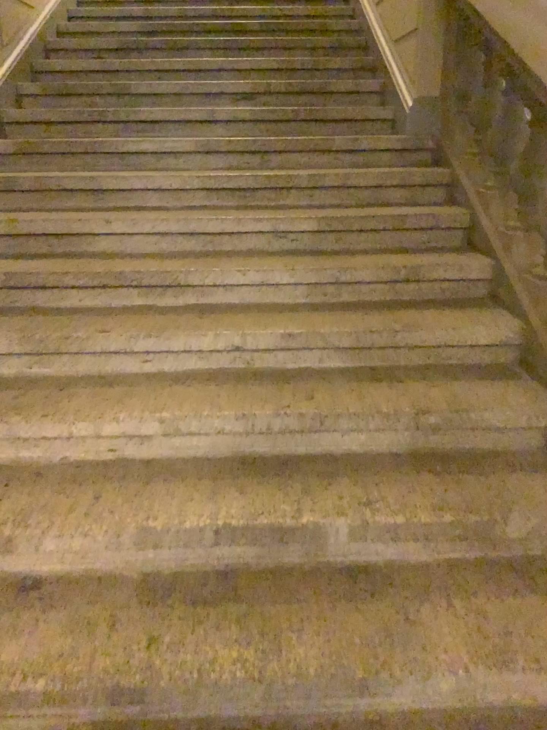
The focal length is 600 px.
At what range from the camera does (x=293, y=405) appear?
74.8 inches

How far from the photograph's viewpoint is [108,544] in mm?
1573

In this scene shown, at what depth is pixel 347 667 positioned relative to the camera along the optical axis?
1.34m

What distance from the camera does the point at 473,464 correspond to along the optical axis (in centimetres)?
184

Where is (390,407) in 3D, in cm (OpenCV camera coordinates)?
(37, 16, 189)

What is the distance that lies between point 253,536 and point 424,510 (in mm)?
466

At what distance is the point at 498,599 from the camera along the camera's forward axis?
1.53 metres

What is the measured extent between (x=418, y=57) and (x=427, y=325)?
1.76 m

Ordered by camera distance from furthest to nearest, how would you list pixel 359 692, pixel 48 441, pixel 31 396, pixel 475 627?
pixel 31 396 > pixel 48 441 > pixel 475 627 > pixel 359 692

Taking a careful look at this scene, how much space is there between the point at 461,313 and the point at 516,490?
2.33 feet

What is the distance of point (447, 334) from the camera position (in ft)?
6.95

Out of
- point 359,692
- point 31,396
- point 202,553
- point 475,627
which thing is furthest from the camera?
point 31,396

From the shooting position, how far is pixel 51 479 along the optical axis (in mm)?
1773

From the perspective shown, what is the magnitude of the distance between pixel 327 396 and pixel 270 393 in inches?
7.3

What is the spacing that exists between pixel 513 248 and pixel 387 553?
1366 millimetres

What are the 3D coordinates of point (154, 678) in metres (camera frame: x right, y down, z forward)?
(-0.26, 0.70, 1.32)

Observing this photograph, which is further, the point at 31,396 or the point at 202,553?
the point at 31,396

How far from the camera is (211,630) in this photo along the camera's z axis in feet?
4.71

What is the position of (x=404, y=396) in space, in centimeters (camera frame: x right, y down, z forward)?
(42, 12, 191)

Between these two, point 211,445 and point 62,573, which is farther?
point 211,445

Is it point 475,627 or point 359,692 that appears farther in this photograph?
point 475,627

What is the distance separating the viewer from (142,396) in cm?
196

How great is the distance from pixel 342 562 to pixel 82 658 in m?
0.68
